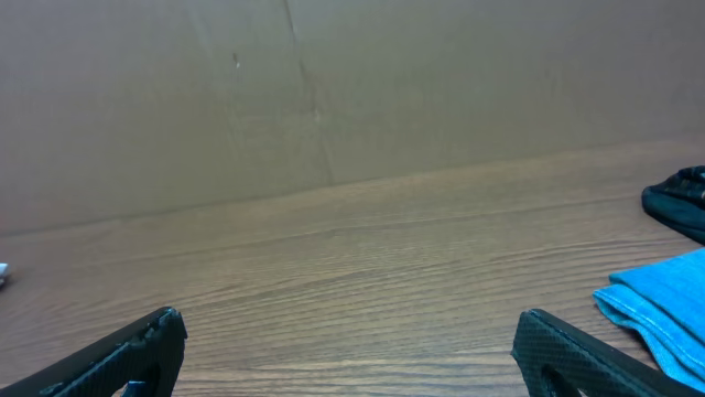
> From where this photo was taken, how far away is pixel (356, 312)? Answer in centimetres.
35.5 cm.
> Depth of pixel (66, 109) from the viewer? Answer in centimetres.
62.0 cm.
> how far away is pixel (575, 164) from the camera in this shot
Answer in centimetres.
53.2 cm.
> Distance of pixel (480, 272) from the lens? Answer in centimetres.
36.9 cm.
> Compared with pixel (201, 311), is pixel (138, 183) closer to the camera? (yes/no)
No.
